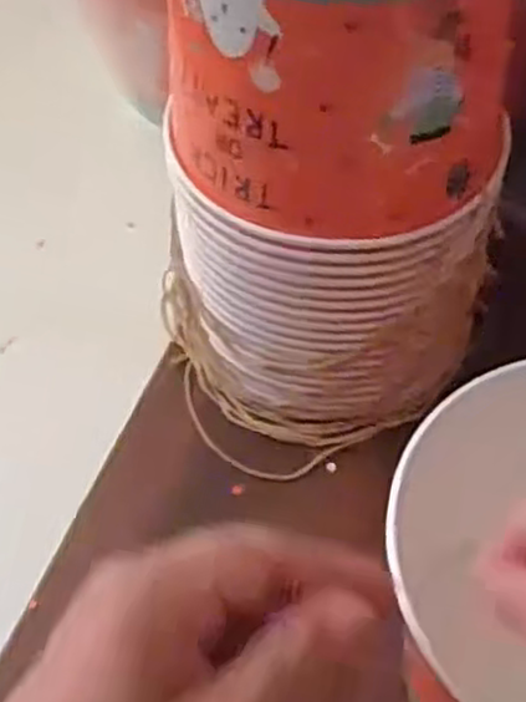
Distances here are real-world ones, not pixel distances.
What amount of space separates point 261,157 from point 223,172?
0.03 meters

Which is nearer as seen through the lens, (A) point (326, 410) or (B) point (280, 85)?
(B) point (280, 85)

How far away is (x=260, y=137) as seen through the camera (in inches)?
14.06

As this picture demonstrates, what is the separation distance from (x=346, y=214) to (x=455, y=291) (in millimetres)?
90

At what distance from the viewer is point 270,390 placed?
0.48 metres

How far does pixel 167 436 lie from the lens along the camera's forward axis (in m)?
0.47

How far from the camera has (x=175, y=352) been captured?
1.728 ft

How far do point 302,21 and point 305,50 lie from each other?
11mm

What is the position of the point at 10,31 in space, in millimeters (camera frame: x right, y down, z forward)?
(-205, -260, 742)

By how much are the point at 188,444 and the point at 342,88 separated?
0.707ft

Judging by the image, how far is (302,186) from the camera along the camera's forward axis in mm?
370

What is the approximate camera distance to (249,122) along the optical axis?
0.36m

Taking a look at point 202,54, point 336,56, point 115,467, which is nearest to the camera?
point 336,56

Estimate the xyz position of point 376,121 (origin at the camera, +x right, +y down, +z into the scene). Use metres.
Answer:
(0.044, -0.088, 0.341)

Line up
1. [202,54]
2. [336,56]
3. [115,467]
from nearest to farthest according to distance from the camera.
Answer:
[336,56]
[202,54]
[115,467]

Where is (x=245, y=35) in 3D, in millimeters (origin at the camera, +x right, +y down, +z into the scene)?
(-6, -115, 328)

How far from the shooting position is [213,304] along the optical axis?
0.46 meters

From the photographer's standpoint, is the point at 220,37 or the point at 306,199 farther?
the point at 306,199

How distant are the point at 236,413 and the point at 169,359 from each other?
0.187 feet

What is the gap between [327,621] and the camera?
0.24 meters

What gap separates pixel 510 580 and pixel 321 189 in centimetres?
19.1

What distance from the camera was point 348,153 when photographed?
0.35 metres

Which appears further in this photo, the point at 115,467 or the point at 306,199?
the point at 115,467
